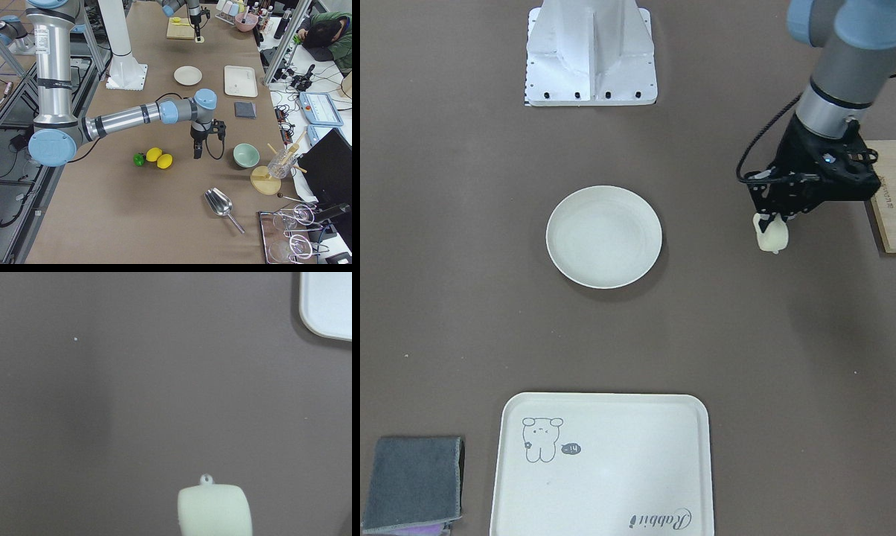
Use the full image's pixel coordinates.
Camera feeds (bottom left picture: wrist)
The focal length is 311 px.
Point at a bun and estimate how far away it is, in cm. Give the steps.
Pixel: (215, 519)
Edge pixels: (177, 512), (250, 512)
Size in pixels = 250 - 177 = 73 px
Actual size: about 3.3 cm
Depth = focal length * actual size / size in pixels = 311 * 3.3 / 73 = 14.1 cm
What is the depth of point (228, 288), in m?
0.371
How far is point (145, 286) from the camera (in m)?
0.356
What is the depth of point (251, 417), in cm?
33.9
